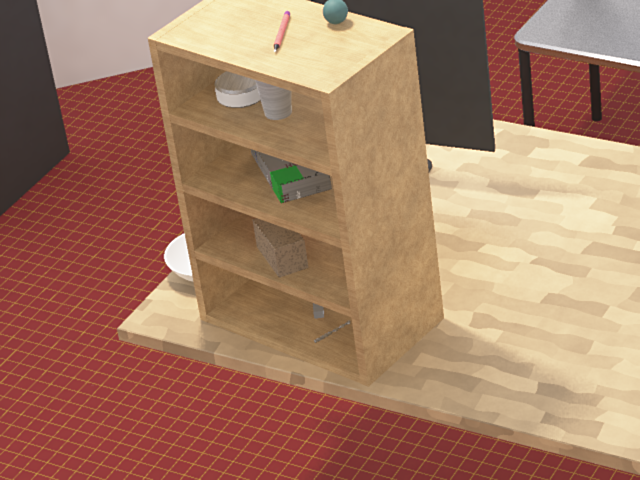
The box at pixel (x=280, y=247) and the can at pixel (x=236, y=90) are 0.29 metres apart.
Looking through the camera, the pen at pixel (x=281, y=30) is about 3.54 metres away.
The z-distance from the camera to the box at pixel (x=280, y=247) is 3.70 metres.
